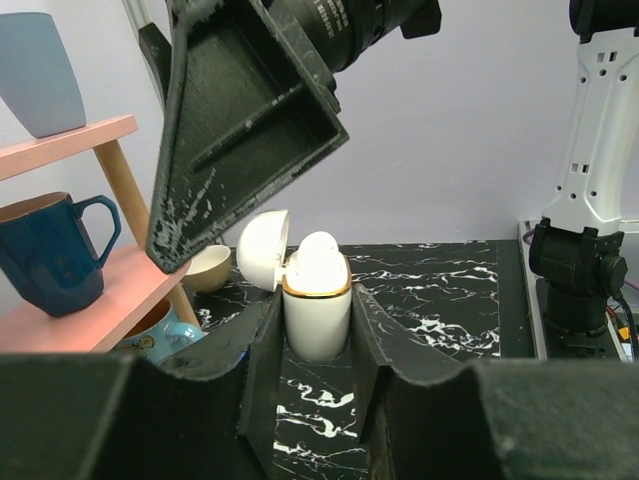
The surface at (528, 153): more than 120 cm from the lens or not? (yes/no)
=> No
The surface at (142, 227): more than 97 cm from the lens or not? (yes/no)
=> No
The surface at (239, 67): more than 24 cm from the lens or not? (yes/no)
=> No
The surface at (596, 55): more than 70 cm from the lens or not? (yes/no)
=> No
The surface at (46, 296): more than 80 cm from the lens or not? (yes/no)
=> No
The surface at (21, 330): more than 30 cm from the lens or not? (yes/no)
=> Yes
